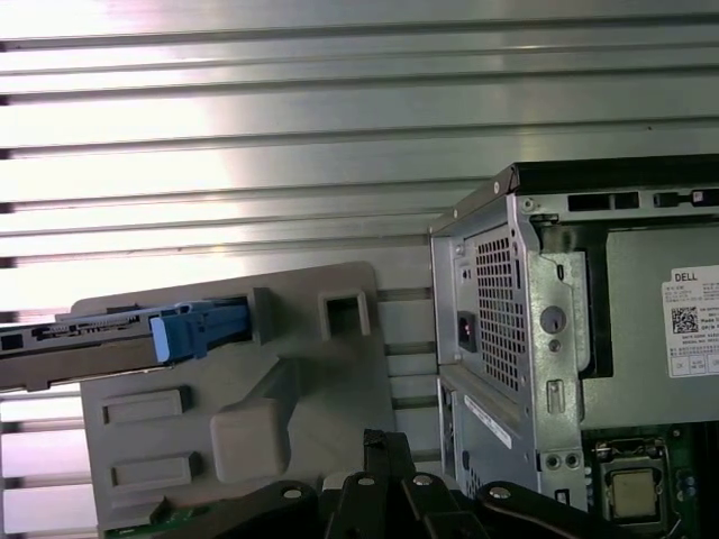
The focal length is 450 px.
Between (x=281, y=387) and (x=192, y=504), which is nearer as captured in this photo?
(x=281, y=387)

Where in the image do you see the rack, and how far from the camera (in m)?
[337, 381], 0.320 m

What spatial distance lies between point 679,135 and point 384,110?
22.8cm

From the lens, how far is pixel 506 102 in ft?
1.098

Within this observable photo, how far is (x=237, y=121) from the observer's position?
1.079 feet

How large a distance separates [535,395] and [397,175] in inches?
8.40

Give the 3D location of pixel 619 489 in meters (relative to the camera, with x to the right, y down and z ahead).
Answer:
(0.181, 0.149, 0.306)

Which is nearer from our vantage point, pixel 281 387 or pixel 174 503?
pixel 281 387

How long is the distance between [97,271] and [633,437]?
15.83 inches

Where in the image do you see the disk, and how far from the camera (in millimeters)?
(101, 338), 168 millimeters

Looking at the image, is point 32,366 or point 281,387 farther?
point 281,387

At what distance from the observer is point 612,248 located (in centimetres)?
17.1

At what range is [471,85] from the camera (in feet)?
1.097

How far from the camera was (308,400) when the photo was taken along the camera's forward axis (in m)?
0.319

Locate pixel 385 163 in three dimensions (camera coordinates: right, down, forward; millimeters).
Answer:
(19, -83, 331)

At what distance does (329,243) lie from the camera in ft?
1.076

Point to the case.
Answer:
(506, 313)

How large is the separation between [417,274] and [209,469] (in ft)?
0.674

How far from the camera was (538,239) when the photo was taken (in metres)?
0.159

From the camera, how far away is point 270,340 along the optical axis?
0.310 meters
